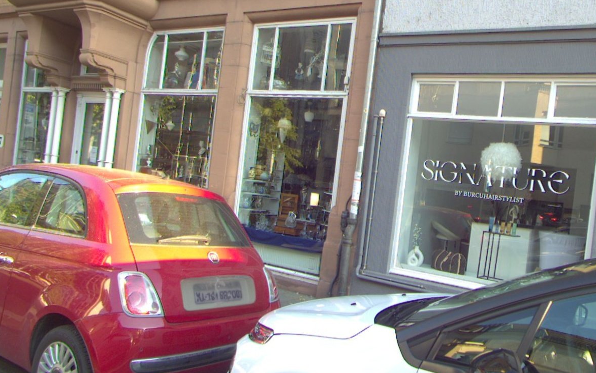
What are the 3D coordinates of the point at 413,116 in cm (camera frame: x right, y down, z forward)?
(152, -88, 643)

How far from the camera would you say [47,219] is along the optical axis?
11.7 feet

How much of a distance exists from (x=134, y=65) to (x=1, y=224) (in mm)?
6292

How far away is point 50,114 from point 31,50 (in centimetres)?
115

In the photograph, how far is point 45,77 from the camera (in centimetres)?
1039

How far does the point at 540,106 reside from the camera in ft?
18.1

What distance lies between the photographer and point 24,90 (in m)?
12.1

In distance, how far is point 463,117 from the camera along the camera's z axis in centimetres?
605

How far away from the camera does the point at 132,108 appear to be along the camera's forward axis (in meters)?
9.65

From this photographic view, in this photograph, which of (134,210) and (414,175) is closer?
(134,210)

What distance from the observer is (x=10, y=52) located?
12.2m

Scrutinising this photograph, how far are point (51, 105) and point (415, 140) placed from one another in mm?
7381

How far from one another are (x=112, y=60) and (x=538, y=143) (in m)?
8.10

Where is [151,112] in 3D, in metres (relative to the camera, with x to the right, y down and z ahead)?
(-2.70, -1.33, 9.98)

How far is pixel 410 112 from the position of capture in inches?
256

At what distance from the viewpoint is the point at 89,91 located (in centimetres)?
1023

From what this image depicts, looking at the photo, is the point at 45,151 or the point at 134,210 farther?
the point at 45,151

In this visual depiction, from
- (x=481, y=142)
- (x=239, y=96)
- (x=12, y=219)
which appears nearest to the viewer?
(x=12, y=219)

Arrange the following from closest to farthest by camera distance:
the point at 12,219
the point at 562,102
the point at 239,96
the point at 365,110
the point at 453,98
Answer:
the point at 12,219 < the point at 562,102 < the point at 453,98 < the point at 365,110 < the point at 239,96

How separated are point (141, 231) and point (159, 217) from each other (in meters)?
0.16

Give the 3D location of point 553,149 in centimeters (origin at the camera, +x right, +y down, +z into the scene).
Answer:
(544, -76, 1010)

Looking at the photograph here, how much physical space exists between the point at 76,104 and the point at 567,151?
999 centimetres

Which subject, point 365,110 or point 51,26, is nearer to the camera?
point 365,110
